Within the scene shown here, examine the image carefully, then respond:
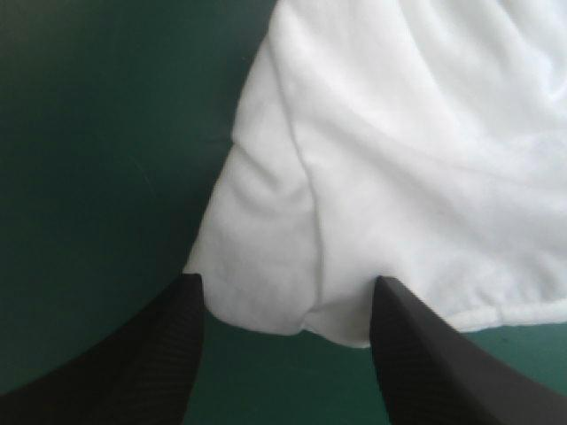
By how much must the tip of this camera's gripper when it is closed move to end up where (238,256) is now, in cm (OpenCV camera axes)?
(-1.4, -1.4, 0.4)

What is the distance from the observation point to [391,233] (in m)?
0.13

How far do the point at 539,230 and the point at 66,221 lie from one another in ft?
0.46

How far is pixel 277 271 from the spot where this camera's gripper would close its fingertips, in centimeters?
1.1

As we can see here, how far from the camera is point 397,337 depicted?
0.10 meters

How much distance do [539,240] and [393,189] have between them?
4.6cm

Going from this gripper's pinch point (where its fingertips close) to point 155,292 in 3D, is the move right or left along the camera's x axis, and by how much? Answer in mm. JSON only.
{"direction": "left", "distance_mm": 42}

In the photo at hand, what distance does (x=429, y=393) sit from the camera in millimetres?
81

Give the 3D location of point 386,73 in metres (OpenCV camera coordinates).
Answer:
(0.028, -0.032, 0.120)

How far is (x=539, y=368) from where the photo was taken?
0.15 metres

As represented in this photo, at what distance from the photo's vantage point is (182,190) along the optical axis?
134 millimetres

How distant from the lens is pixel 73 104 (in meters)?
0.13

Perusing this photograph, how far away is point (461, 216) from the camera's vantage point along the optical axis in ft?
0.42

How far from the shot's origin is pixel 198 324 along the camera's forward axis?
11.6cm

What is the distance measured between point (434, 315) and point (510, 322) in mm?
55

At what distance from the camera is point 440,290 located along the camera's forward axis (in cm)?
13.2

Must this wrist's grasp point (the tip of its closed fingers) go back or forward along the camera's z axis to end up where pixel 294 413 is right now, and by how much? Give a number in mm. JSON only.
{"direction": "forward", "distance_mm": 29}

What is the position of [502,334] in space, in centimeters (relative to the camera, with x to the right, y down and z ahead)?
(7.1, 4.6, 14.3)

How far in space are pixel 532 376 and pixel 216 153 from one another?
126 mm

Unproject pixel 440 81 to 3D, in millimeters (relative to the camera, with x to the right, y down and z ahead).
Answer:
(44, -31, 122)

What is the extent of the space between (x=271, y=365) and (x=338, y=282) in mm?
43

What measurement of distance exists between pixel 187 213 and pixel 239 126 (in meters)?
0.03
